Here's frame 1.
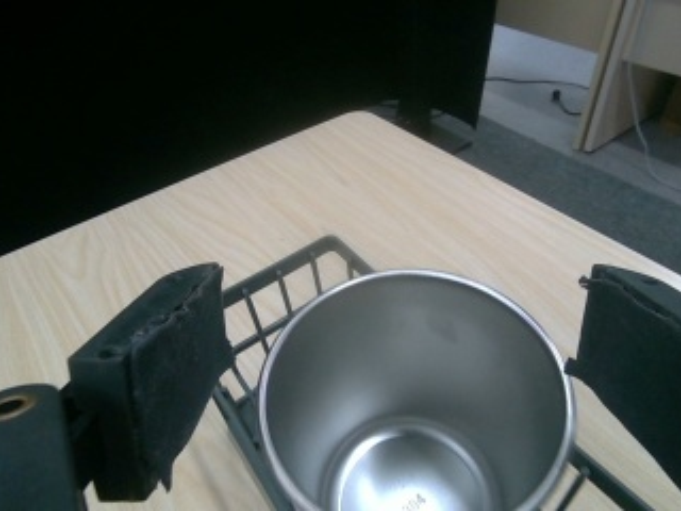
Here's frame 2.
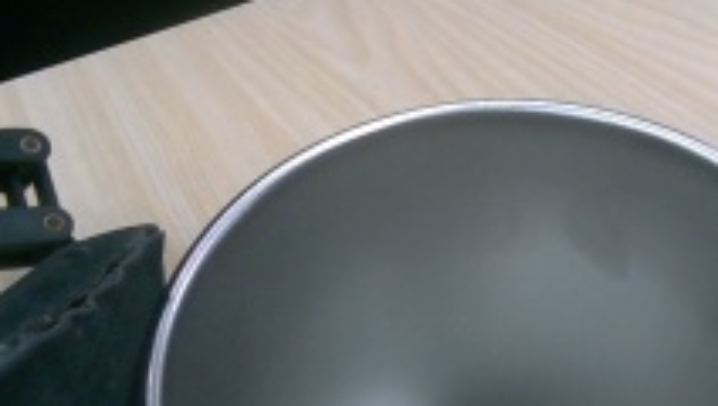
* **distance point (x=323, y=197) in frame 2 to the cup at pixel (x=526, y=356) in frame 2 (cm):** 4
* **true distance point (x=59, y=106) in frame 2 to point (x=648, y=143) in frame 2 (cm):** 28
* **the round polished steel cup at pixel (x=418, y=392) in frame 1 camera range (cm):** 16
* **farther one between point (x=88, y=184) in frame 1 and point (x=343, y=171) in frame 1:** point (x=88, y=184) in frame 1
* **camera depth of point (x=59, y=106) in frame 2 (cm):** 32
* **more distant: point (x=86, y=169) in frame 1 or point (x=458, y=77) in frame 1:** point (x=458, y=77) in frame 1
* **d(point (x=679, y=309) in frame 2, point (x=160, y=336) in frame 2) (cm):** 7
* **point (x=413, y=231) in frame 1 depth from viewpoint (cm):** 40
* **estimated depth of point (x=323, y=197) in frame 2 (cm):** 10
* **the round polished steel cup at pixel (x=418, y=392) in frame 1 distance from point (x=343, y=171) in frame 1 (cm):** 34
